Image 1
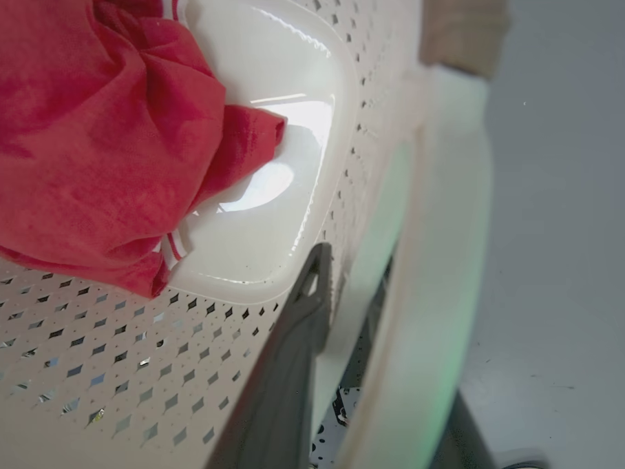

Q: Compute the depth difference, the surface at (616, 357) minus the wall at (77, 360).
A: 270 millimetres
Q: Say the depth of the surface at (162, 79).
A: 192 millimetres
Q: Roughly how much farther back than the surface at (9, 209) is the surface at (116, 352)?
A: 56 millimetres
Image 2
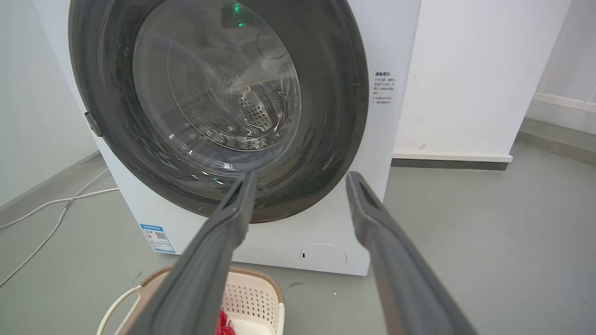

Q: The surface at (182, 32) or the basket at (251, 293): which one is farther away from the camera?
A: the basket at (251, 293)
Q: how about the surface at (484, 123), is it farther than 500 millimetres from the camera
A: yes
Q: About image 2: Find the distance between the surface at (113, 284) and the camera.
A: 646 millimetres
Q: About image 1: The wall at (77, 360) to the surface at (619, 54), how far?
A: 604 millimetres
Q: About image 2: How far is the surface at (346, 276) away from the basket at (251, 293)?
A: 264 millimetres
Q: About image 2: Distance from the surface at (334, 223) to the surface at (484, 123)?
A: 847 millimetres
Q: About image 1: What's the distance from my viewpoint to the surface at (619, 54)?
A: 366 millimetres
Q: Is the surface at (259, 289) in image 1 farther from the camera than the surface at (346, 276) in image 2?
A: no
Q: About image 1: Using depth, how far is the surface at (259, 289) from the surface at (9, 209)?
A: 154 millimetres
